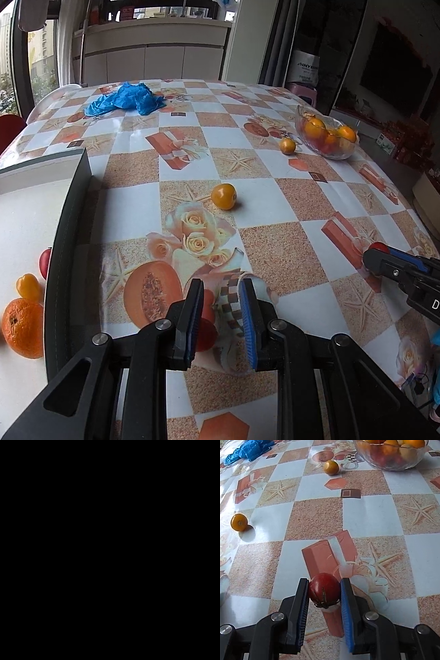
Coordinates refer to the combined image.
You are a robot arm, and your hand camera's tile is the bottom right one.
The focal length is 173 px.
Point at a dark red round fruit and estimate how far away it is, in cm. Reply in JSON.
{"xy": [323, 589], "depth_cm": 10.5}
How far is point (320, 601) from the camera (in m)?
0.104
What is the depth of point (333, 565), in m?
0.158
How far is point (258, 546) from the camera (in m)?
0.190
